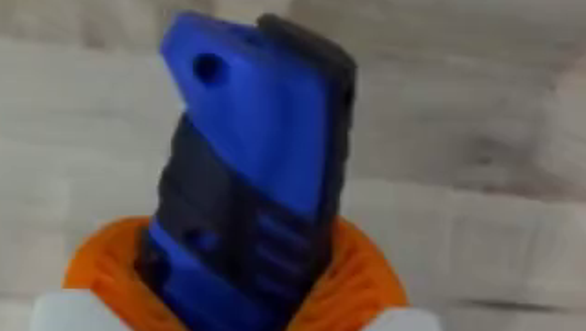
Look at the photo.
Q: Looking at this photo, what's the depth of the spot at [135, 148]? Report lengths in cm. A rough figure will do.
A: I'd say 32 centimetres.
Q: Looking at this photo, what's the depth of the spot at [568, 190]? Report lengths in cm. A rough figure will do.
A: I'd say 33 centimetres.
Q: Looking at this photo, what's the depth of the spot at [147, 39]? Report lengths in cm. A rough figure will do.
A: I'd say 30 centimetres.
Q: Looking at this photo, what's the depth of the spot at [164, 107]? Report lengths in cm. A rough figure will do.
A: I'd say 31 centimetres.
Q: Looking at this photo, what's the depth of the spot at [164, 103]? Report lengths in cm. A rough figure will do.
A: I'd say 31 centimetres.
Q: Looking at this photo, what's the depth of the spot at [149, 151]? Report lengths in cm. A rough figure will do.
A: I'd say 32 centimetres.
